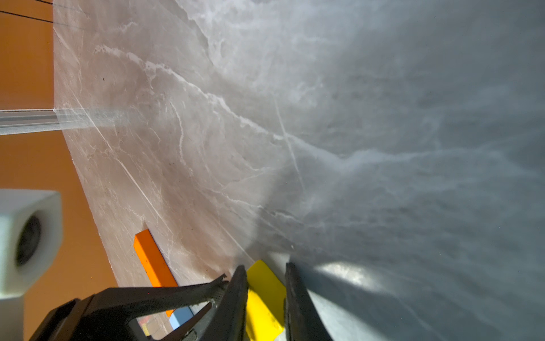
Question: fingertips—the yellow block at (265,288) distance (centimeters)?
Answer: About 0.9 cm straight-line.

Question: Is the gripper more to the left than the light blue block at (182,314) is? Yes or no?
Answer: no

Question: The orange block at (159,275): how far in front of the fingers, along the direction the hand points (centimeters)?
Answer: Close to 7.2 cm.

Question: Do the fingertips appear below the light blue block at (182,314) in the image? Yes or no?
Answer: No.

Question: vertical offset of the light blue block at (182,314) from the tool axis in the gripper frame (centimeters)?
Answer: The gripper should go 12.3 cm down.

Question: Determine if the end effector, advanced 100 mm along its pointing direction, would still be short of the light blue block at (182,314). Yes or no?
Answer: no

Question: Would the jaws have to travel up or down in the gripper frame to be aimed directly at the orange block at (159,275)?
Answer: You'd move down.

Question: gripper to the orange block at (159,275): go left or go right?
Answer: Left, I think.

